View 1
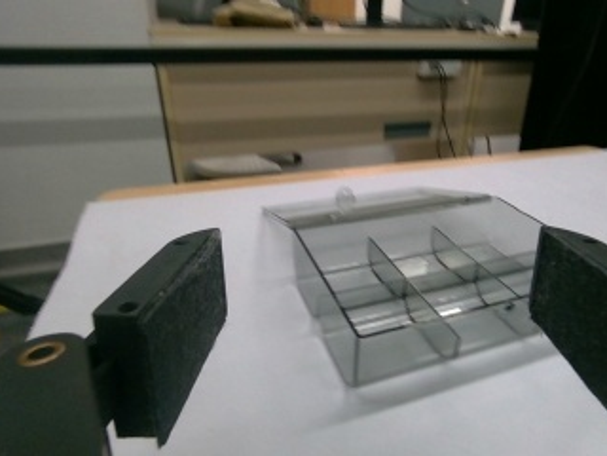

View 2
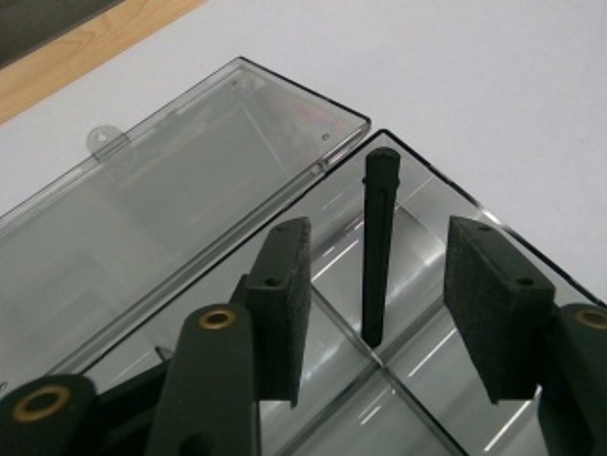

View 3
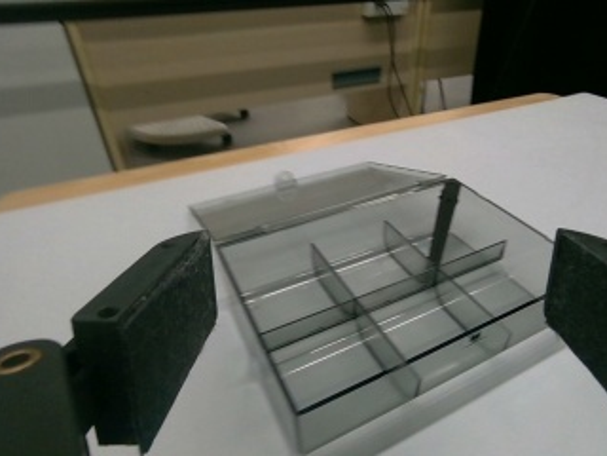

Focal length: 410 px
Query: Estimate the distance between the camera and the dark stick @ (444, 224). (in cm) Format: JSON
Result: {"answer_cm": 30}
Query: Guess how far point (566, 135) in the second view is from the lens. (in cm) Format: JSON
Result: {"answer_cm": 20}
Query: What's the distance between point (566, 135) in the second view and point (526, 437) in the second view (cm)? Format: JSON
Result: {"answer_cm": 14}
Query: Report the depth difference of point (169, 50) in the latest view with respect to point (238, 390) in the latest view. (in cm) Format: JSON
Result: {"answer_cm": 101}
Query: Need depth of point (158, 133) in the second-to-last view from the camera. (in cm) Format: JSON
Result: {"answer_cm": 24}
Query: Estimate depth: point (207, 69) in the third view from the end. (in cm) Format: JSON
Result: {"answer_cm": 131}
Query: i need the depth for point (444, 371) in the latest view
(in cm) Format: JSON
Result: {"answer_cm": 21}
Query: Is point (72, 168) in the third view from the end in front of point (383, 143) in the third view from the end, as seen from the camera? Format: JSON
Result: {"answer": true}
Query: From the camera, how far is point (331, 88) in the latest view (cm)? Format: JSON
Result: {"answer_cm": 147}
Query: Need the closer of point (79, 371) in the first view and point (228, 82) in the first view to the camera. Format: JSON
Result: {"answer": "point (79, 371) in the first view"}
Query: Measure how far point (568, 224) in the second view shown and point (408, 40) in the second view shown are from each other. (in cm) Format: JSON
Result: {"answer_cm": 14}
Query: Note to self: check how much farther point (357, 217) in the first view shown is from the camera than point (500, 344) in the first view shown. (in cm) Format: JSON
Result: {"answer_cm": 7}
